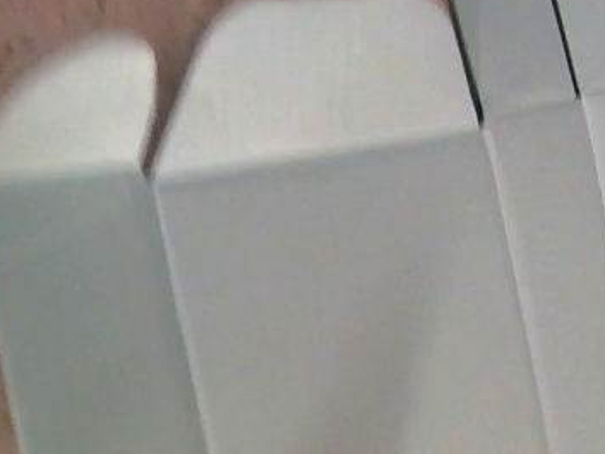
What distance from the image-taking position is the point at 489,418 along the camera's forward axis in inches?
7.51

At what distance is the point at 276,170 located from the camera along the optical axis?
0.559ft

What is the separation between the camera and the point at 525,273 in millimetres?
205

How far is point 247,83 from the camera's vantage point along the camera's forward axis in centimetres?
17.0

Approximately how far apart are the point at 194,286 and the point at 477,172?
0.306 ft

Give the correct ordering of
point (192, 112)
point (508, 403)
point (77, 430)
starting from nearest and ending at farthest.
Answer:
1. point (77, 430)
2. point (192, 112)
3. point (508, 403)

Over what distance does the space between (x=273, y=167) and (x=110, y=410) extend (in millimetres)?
71

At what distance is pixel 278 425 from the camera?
16.1cm

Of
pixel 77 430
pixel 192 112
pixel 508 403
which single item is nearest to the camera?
pixel 77 430

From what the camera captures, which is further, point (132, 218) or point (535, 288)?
point (535, 288)

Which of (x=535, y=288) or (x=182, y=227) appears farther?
(x=535, y=288)

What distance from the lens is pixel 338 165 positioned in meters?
0.179

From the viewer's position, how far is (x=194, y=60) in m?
0.164

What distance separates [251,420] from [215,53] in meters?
0.090

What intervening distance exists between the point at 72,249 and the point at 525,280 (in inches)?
5.18

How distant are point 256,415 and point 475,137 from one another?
104mm

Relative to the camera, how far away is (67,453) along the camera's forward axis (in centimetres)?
13.7

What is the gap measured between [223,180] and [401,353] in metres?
0.067

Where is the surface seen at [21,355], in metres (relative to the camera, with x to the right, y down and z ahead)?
(-0.060, 0.027, 0.135)

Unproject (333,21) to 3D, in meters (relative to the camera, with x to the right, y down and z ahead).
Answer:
(0.008, -0.055, 0.185)

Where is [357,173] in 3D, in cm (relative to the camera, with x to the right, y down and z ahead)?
(1.4, -1.4, 18.2)

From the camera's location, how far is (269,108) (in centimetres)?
17.2
